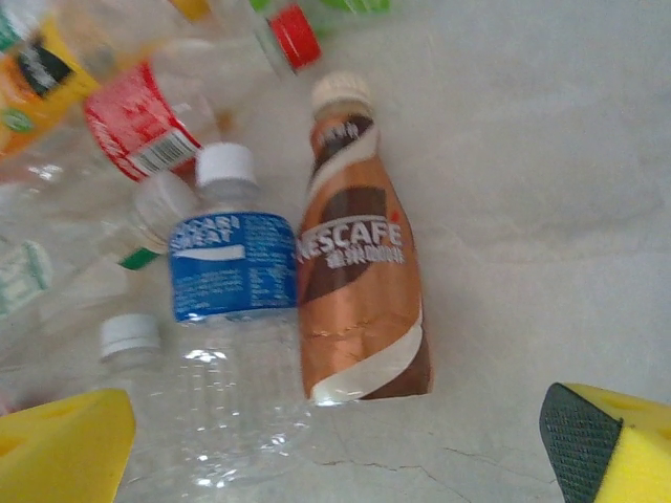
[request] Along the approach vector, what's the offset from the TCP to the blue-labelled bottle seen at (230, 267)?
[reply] 0.093 meters or so.
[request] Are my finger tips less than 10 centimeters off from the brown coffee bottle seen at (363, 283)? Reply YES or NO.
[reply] YES
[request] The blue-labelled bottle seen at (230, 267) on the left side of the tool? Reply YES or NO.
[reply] YES
